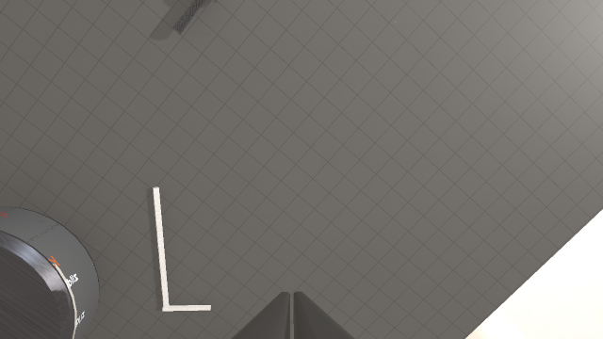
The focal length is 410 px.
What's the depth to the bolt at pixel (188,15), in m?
0.187 metres
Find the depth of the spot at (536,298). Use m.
1.215 metres
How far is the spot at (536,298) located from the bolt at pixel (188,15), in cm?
134.4 centimetres
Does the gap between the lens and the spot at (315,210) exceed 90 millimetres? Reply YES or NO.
YES
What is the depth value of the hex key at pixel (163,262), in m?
0.218 metres
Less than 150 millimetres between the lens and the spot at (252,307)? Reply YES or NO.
NO
